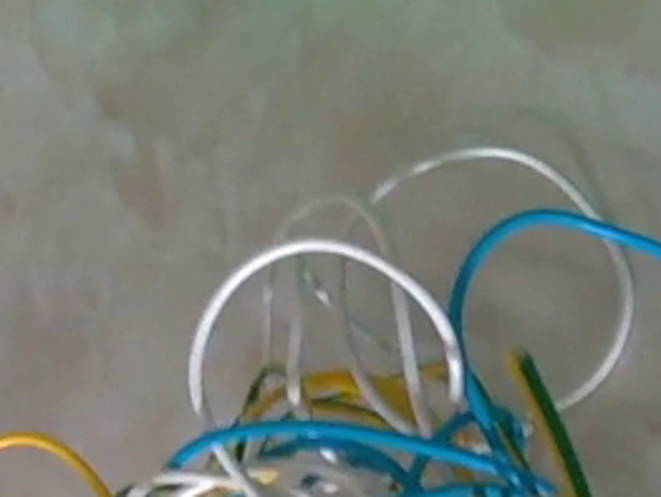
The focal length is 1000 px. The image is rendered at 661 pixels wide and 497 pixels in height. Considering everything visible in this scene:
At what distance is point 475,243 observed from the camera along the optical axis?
16.7cm

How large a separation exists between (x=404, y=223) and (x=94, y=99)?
116 millimetres

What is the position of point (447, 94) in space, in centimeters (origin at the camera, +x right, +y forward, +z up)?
(2.1, 17.9, 2.7)

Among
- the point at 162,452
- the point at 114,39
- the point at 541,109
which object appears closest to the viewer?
the point at 541,109

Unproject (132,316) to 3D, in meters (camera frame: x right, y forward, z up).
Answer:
(-0.045, 0.232, -0.016)

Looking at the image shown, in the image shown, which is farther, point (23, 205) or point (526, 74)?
point (23, 205)

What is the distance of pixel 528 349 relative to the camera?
0.508 ft

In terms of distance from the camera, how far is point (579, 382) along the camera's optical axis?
147mm

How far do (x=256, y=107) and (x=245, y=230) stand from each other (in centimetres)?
2.7

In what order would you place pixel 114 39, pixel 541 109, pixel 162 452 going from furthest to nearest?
pixel 114 39 > pixel 162 452 > pixel 541 109

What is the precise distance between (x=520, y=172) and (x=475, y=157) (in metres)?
0.01

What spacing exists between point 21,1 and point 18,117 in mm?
38

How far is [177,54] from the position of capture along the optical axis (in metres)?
0.24

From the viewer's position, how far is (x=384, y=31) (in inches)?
7.62

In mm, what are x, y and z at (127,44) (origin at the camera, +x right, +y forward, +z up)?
(-50, 258, 50)

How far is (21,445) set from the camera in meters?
0.25

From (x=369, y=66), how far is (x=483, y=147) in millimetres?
35

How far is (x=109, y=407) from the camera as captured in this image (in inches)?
9.10

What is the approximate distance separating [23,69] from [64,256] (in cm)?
6.6

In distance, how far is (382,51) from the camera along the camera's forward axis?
19.3 cm

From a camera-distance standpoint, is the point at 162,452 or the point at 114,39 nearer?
the point at 162,452

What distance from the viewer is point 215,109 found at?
22.6cm
